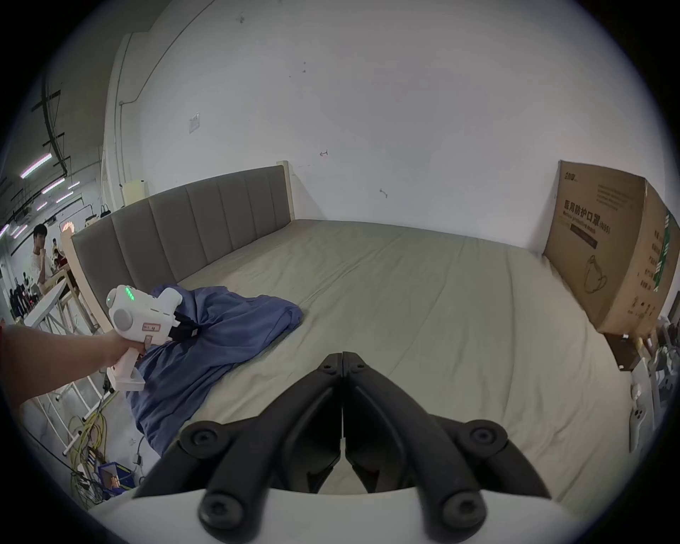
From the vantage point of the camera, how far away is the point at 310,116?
902 mm

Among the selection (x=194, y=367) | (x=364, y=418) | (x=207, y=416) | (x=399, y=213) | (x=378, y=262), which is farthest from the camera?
(x=399, y=213)

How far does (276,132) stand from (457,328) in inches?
53.57

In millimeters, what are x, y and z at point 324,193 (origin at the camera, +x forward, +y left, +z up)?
(1115, 91, 460)

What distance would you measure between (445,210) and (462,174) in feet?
0.659

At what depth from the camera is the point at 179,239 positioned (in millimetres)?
611

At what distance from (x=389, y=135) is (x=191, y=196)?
92.3cm

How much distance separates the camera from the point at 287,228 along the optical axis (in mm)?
1077

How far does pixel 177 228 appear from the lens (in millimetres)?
591

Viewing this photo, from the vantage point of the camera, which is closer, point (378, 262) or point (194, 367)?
point (194, 367)

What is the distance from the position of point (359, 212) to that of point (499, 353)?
950 mm

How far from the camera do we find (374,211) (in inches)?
41.04

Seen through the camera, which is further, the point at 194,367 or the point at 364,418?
the point at 194,367

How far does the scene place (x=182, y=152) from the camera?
148.3 cm

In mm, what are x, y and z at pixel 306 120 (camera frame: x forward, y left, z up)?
(921, 187, 862)

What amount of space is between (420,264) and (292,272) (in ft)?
1.388

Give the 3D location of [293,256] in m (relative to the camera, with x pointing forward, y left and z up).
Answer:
(0.743, 0.175, 0.059)

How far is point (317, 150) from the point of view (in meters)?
0.996

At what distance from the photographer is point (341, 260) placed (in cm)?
68.9

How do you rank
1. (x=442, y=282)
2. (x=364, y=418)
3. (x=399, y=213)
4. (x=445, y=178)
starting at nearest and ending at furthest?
(x=364, y=418)
(x=442, y=282)
(x=445, y=178)
(x=399, y=213)

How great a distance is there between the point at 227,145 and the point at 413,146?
4.471 feet

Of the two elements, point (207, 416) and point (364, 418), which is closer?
point (364, 418)

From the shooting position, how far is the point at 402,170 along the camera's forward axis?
0.877 metres
